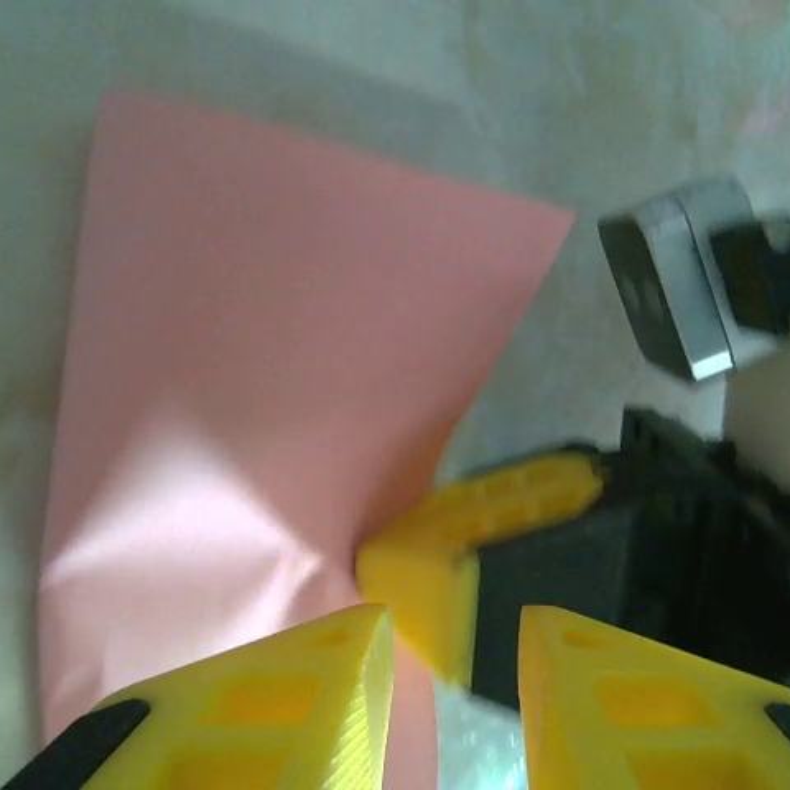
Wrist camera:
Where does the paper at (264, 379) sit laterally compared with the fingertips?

left by 4.1 centimeters

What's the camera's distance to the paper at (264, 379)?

roughly 13.9 centimeters

